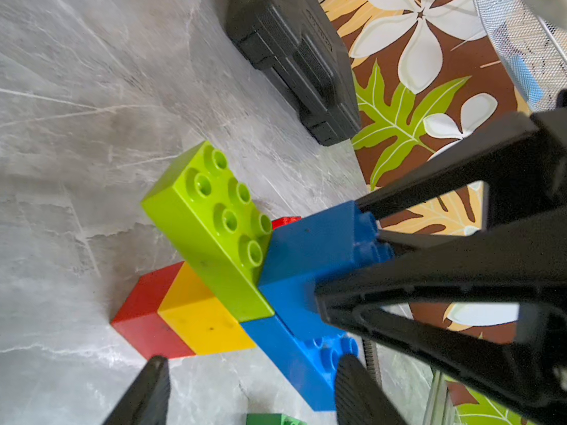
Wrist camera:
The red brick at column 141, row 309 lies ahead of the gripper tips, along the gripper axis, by 6.5cm.
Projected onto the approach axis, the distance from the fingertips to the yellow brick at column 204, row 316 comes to 4.8cm.
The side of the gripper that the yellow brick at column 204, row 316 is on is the left.
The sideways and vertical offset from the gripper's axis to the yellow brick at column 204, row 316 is 2.1cm left and 3.1cm down.
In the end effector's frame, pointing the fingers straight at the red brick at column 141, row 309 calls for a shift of 5.5cm left and 4.4cm down.
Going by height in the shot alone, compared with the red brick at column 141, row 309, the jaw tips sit lower.
